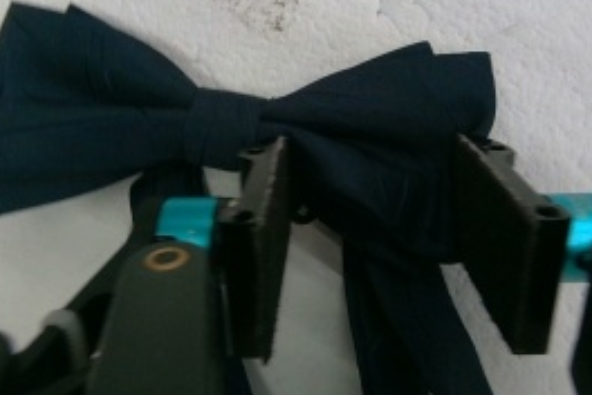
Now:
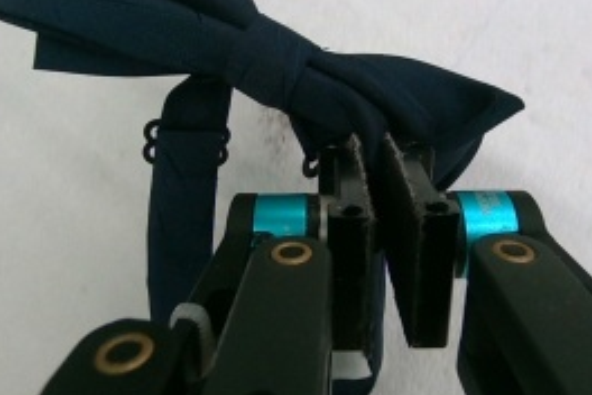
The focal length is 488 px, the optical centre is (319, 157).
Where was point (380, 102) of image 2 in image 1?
moved
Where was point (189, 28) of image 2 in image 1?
moved
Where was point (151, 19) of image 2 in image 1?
moved
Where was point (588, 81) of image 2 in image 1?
out of view
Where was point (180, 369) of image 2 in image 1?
on the gripper
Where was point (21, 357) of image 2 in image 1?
out of view
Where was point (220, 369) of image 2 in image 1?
on the gripper
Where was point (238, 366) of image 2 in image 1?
on the gripper
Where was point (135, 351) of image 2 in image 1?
on the gripper
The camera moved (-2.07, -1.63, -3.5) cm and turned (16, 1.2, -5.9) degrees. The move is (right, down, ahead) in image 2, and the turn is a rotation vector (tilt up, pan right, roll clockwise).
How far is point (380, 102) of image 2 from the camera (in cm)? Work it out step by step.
Same point in image 1: it moved, so can't triangulate
Estimated depth ≈ 11.9 cm
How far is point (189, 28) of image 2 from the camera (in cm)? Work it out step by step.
Same point in image 1: it moved, so can't triangulate
Estimated depth ≈ 10.9 cm
